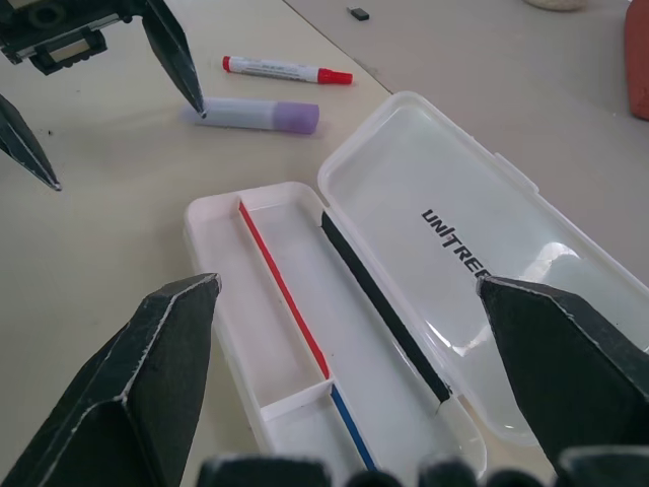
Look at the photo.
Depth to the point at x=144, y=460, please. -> about 61 mm
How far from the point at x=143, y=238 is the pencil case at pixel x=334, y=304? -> about 131 mm
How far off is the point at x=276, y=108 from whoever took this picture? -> about 316 mm
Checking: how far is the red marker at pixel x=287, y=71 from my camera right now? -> about 373 mm
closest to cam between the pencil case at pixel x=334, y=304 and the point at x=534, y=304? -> the point at x=534, y=304
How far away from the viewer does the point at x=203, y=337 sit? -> about 88 mm
